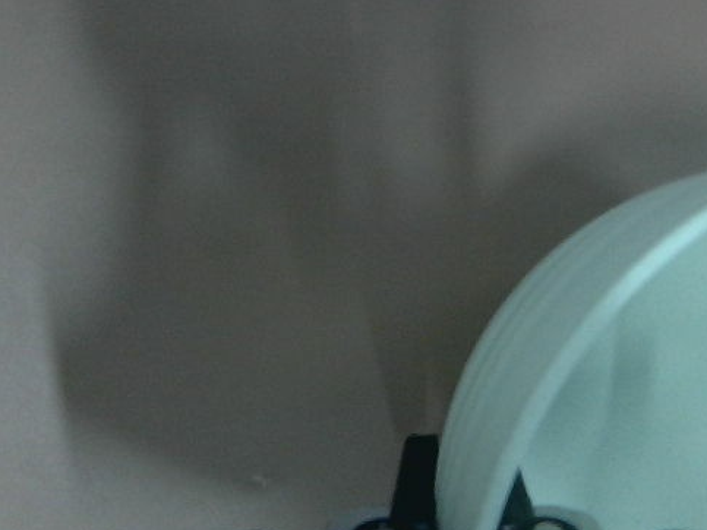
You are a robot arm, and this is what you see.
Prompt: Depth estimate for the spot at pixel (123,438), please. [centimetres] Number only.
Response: 14.8

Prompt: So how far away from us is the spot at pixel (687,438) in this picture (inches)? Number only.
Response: 6.9

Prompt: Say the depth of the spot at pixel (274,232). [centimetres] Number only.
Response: 14.5

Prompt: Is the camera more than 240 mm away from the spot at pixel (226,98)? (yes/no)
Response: No.

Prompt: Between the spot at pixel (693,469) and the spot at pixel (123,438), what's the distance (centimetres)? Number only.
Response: 14.1

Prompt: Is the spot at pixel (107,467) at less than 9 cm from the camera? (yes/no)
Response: No.

